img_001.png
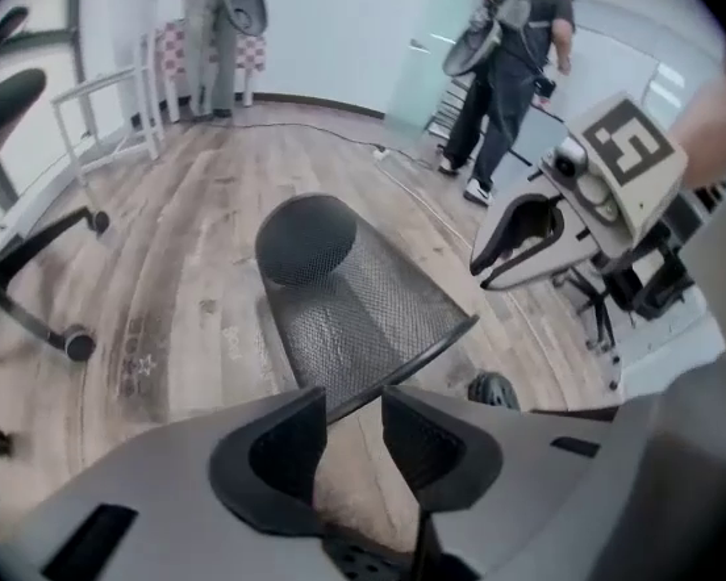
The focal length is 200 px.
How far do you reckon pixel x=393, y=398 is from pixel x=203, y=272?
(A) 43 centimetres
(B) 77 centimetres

(A) 43 centimetres

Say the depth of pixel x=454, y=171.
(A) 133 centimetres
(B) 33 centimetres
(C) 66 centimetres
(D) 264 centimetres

(A) 133 centimetres

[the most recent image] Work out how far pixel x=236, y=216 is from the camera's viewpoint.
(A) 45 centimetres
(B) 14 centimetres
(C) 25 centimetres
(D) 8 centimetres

(A) 45 centimetres

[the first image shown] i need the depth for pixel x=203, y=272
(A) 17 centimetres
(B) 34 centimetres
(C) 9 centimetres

(B) 34 centimetres

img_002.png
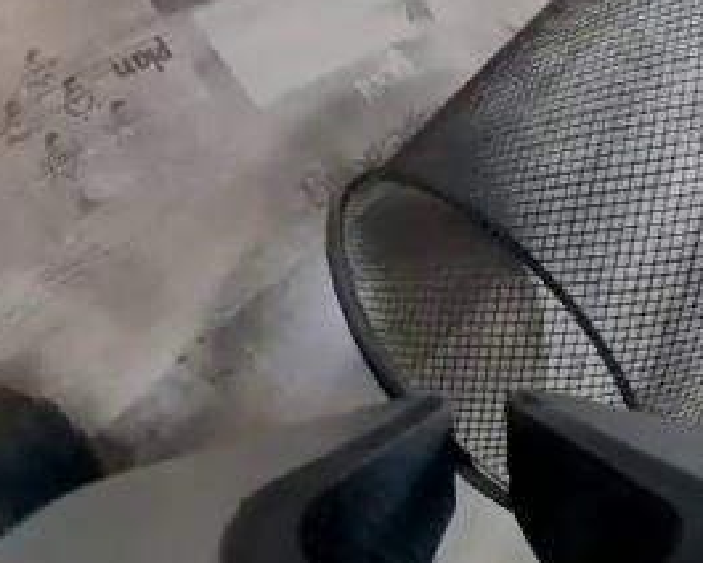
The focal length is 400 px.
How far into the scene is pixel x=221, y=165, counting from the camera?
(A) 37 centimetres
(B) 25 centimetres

(B) 25 centimetres

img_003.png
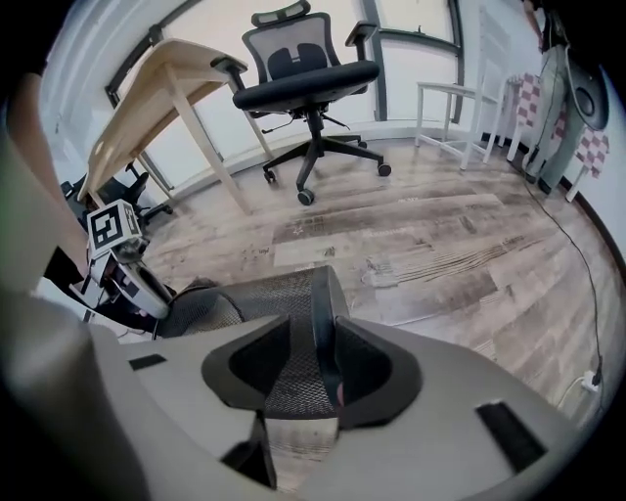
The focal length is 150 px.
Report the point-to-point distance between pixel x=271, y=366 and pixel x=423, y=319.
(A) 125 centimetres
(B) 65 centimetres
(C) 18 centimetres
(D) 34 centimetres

(D) 34 centimetres

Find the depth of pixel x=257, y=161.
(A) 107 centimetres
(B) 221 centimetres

(A) 107 centimetres

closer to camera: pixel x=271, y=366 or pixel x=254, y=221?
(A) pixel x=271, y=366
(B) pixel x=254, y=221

(A) pixel x=271, y=366

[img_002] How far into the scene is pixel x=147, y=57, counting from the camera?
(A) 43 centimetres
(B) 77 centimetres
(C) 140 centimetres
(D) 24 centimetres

(D) 24 centimetres

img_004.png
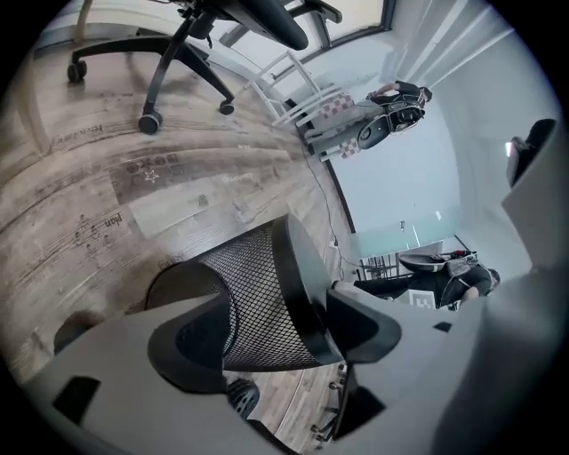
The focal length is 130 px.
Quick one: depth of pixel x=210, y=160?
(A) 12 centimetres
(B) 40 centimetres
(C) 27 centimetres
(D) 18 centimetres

(B) 40 centimetres

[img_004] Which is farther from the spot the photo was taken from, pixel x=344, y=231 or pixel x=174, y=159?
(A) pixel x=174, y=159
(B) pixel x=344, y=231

(B) pixel x=344, y=231

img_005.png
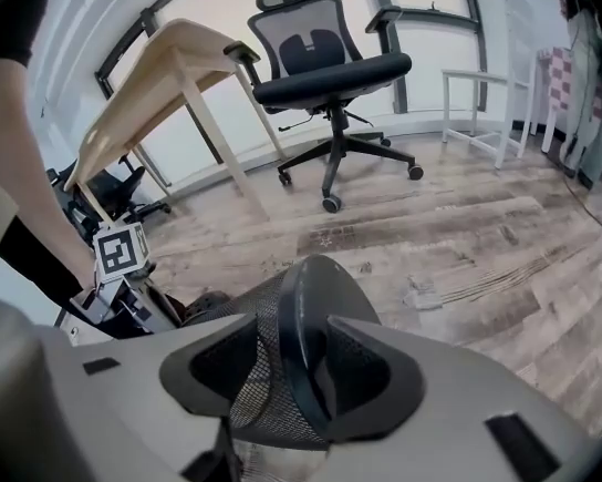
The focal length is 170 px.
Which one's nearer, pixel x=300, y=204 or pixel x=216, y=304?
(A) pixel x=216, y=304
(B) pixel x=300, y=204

(A) pixel x=216, y=304

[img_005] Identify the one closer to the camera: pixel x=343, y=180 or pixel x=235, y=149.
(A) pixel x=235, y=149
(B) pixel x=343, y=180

(B) pixel x=343, y=180

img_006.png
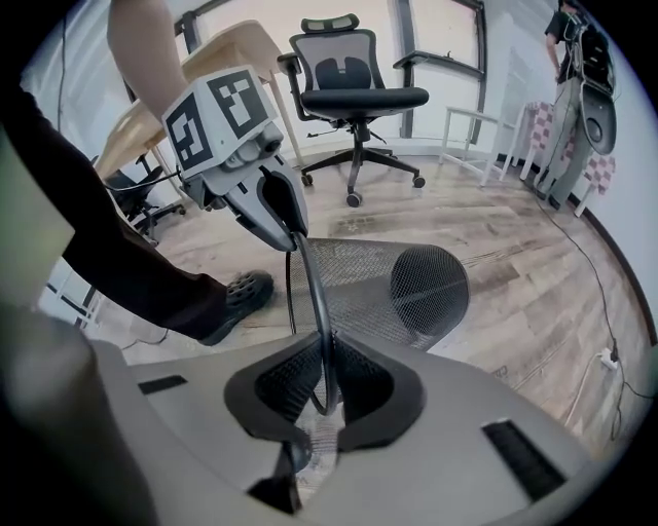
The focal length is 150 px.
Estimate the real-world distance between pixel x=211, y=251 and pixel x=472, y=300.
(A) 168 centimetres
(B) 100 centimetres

(B) 100 centimetres

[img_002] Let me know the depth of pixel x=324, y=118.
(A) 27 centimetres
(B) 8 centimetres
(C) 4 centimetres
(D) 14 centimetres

(A) 27 centimetres

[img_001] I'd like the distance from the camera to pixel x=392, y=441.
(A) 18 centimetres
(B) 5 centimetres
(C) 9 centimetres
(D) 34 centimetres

(C) 9 centimetres

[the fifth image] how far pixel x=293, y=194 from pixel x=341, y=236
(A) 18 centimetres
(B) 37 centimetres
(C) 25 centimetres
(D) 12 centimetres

(B) 37 centimetres

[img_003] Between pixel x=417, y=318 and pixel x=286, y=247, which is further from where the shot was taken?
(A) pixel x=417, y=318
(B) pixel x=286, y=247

(B) pixel x=286, y=247

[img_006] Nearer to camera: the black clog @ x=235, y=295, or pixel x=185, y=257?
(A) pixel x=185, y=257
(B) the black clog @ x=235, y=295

(B) the black clog @ x=235, y=295

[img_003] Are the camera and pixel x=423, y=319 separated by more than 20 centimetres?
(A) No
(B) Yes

(B) Yes

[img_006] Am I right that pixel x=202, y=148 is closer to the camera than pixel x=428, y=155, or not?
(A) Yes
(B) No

(A) Yes

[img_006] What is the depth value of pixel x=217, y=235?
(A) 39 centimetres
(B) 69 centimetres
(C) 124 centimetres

(B) 69 centimetres

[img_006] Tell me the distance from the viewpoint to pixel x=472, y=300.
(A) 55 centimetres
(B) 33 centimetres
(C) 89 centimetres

(B) 33 centimetres

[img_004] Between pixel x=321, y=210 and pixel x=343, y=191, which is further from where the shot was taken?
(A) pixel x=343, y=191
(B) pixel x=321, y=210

(A) pixel x=343, y=191

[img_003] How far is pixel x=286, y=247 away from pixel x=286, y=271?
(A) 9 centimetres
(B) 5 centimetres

(A) 9 centimetres

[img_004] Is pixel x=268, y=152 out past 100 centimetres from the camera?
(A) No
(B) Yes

(A) No

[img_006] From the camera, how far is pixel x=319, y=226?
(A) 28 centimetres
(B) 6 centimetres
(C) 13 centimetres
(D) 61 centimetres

(D) 61 centimetres

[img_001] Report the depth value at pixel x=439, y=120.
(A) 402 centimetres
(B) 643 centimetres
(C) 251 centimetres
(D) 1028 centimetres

(C) 251 centimetres

